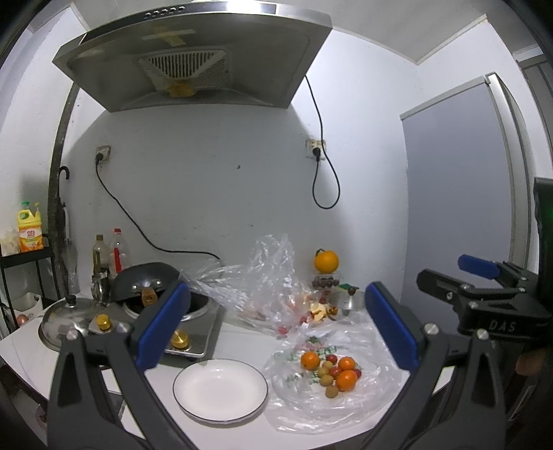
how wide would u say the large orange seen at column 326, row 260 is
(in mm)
102 millimeters
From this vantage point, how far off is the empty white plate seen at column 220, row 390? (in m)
0.306 meters
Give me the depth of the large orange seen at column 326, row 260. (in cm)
77.7 centimeters
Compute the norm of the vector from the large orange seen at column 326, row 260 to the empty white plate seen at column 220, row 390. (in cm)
58.6 centimeters
